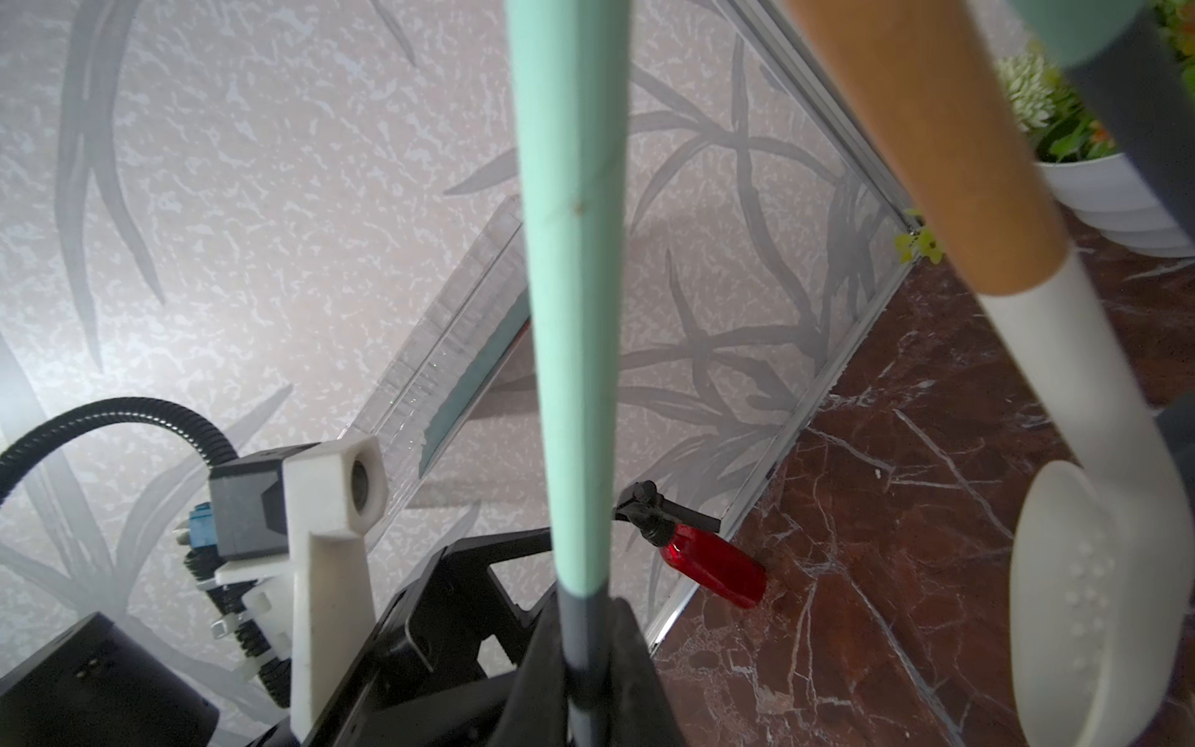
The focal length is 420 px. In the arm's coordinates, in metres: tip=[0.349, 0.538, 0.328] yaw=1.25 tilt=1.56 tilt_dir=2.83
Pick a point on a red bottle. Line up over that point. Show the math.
Red bottle: at (711, 573)
Where the gripper would land: below the picture
Gap right in the picture ≈ -0.122 m
Gap up in the picture ≈ 0.210 m
Picture right, in the arm's axes = (cos(yaw), sin(yaw)) = (cos(1.25), sin(1.25)) = (0.315, 0.949)
Picture up, in the arm's axes = (-sin(yaw), cos(yaw)) = (-0.949, 0.315)
Move = gap right * picture right + gap up * picture up = -0.122 * (0.315, 0.949) + 0.210 * (-0.949, 0.315) = (-0.238, -0.050) m
New position = tip + move = (0.349, 0.538) + (-0.238, -0.050) = (0.111, 0.488) m
Distance to move = sqrt((-0.238)^2 + (-0.050)^2) = 0.243 m
Already lined up (within 0.02 m)? 0.243 >= 0.02, so no
